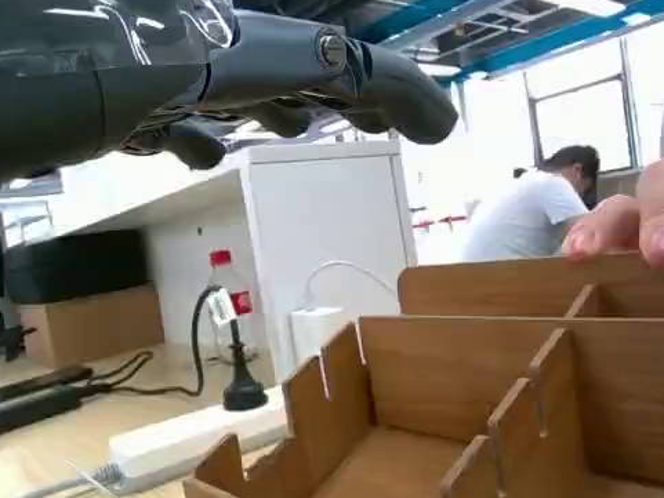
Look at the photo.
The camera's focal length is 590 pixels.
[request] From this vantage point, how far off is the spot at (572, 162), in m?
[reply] Around 2.316 m.
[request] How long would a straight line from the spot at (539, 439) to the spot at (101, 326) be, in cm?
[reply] About 95.6 cm.
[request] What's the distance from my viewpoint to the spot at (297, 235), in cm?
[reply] 54.6 cm.
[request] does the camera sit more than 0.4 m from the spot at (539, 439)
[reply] no
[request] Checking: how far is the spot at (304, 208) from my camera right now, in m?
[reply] About 0.554 m from the camera.
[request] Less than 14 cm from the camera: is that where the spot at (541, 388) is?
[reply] no
